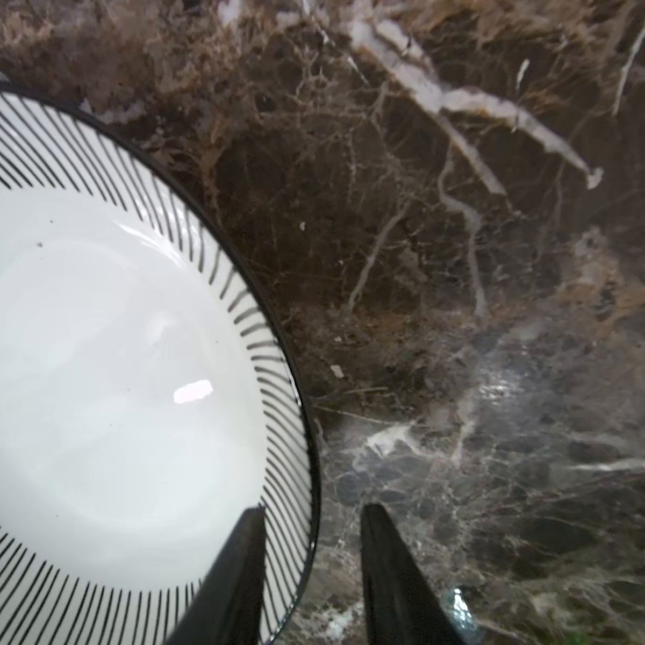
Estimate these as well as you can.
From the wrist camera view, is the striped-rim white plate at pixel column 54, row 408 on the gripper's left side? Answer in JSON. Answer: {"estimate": true}
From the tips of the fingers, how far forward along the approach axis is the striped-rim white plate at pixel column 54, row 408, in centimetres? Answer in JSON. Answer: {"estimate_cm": 5.9}
